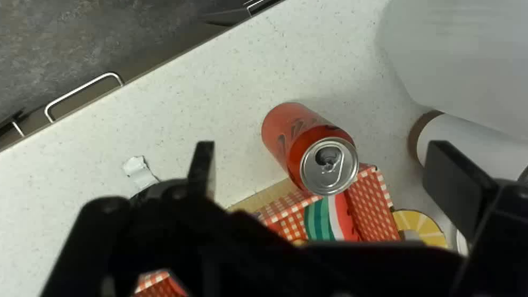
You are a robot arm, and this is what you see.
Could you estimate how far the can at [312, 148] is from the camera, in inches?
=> 13.1 in
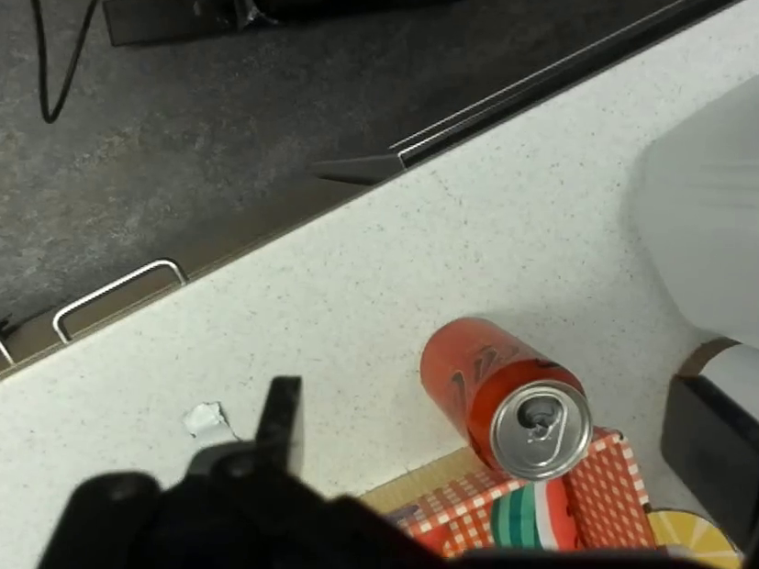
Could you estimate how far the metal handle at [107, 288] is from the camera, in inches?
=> 20.5 in
